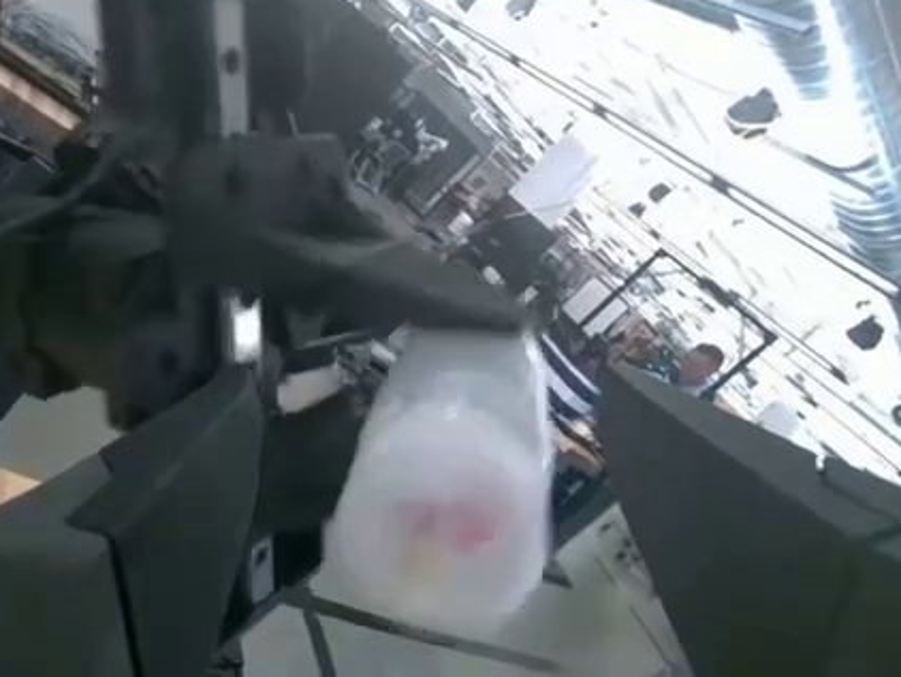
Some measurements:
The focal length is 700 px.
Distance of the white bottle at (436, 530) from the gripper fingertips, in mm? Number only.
18
